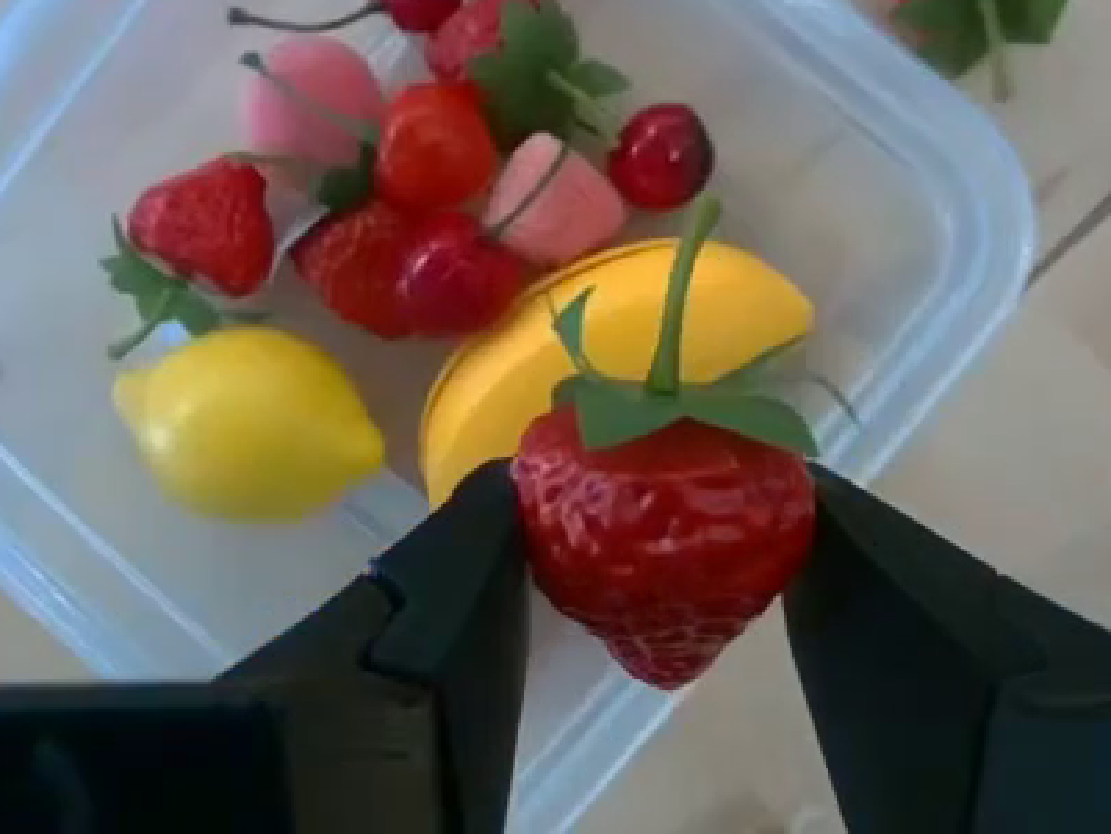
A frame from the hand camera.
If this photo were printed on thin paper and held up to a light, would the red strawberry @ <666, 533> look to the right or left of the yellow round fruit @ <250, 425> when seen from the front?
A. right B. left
A. right
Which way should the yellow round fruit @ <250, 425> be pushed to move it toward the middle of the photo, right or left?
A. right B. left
A. right
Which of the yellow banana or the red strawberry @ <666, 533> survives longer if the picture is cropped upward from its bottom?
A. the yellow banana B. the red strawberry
A. the yellow banana
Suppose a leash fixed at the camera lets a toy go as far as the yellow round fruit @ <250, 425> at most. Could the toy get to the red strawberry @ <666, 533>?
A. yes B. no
A. yes
